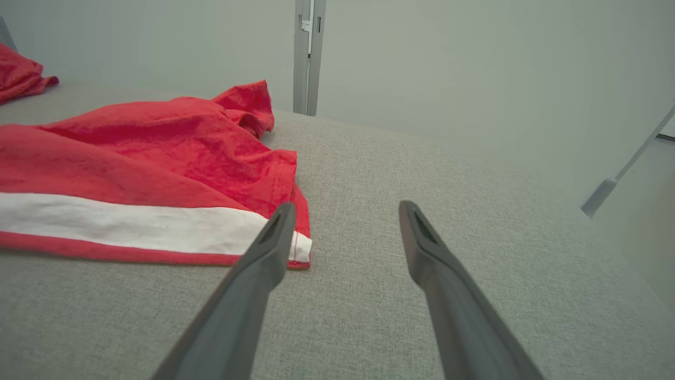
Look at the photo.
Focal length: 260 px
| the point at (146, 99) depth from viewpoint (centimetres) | 42 |
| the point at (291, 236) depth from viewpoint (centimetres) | 10 |
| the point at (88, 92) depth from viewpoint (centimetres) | 43 |
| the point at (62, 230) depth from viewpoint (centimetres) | 19 |
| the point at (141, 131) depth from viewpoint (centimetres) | 23 |
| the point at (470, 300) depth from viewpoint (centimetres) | 7 |
